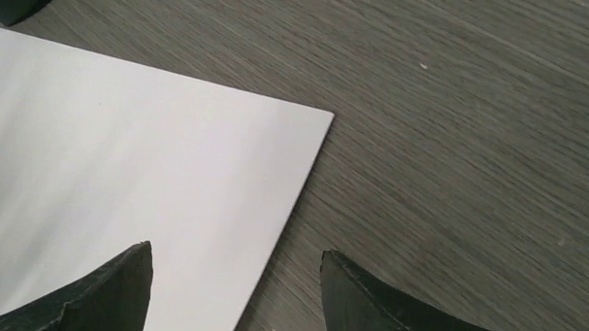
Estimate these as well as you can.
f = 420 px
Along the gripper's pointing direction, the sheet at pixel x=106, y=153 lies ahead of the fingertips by 6.0 in.
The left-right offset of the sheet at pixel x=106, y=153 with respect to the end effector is 3.9 in to the left.
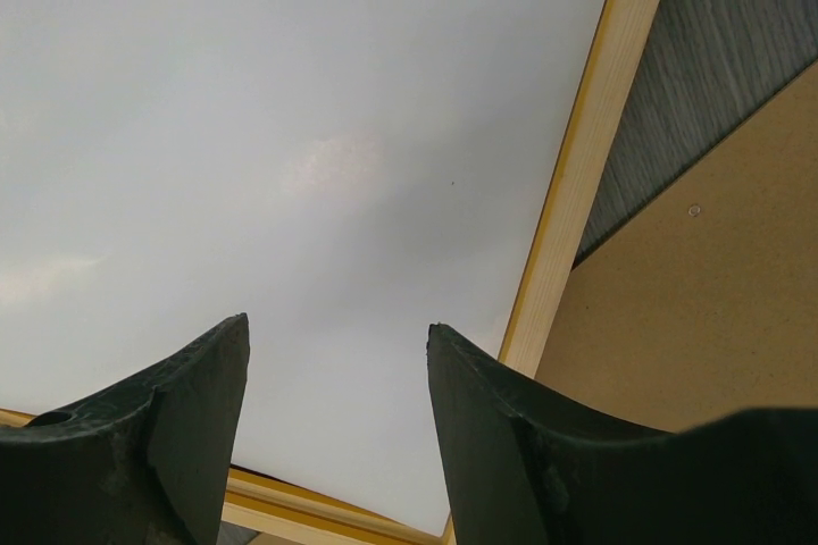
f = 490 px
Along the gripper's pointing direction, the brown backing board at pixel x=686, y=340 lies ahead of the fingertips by 1.5 in.
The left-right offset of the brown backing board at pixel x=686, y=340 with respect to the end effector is 6.3 in to the right.
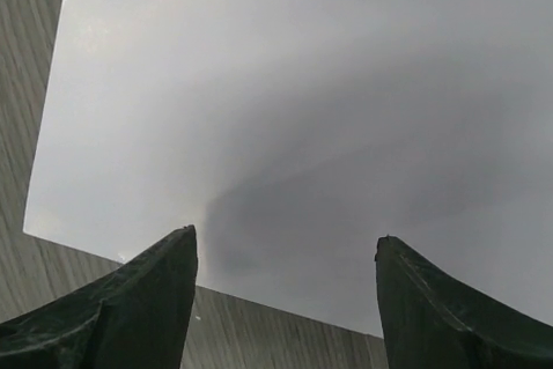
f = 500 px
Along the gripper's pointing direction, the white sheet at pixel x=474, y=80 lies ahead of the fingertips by 1.4 in.
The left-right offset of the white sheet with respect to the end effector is 2.3 in to the right.
